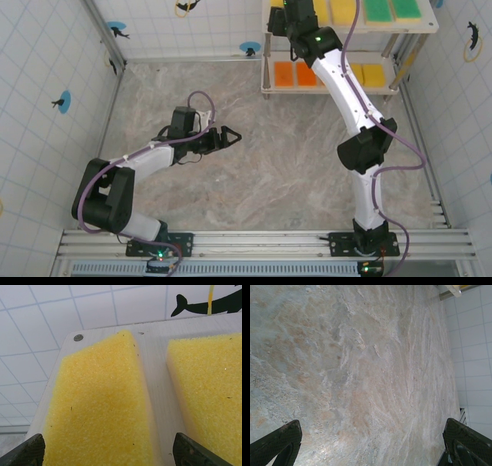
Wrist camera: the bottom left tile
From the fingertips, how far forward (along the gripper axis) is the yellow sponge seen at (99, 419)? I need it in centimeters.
About 2.0 centimeters along the axis.
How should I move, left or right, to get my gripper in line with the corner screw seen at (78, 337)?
Confirmed: left.
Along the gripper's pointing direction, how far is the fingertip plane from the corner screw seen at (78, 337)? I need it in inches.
It's 5.7 inches.
